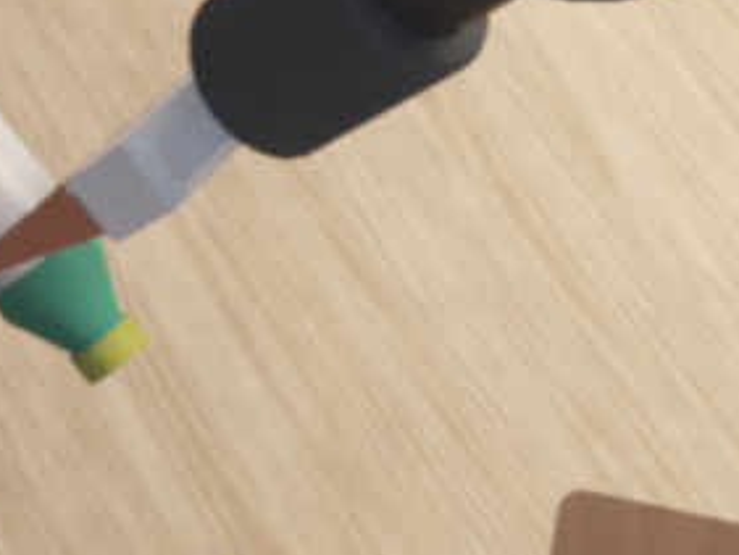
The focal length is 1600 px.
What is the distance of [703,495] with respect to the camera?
0.839 m

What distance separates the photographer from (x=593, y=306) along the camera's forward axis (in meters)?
0.865

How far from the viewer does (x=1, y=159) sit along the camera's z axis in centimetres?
60.0

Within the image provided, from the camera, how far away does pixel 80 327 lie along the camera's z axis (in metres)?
0.618
